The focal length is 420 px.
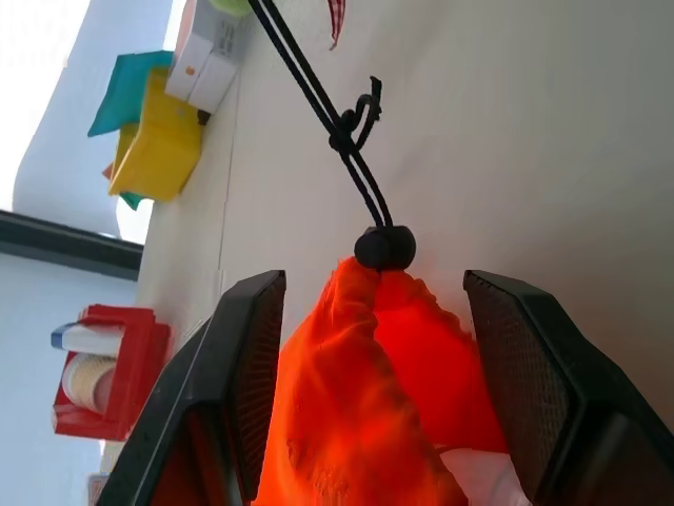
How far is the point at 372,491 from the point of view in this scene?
0.259 ft

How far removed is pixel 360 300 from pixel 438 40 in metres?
0.125

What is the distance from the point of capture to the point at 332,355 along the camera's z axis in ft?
0.318

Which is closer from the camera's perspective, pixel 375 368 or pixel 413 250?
pixel 375 368

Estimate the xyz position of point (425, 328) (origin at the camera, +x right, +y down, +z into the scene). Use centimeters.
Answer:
(2.4, 2.0, 11.2)

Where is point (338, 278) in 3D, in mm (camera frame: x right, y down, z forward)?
(0, 7, 119)

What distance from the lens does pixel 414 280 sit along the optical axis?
0.387 ft

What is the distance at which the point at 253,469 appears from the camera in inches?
2.93

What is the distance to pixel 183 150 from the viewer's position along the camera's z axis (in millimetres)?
492

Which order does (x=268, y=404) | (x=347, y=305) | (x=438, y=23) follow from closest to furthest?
1. (x=268, y=404)
2. (x=347, y=305)
3. (x=438, y=23)

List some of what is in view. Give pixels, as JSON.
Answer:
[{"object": "tube", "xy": [478, 481]}, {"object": "cord", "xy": [325, 111]}]

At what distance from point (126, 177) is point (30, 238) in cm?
46.7

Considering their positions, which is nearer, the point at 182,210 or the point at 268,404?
the point at 268,404

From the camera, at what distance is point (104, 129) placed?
0.561 meters

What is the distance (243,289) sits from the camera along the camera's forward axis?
88 mm

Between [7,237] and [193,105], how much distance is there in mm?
538

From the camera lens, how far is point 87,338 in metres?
0.426
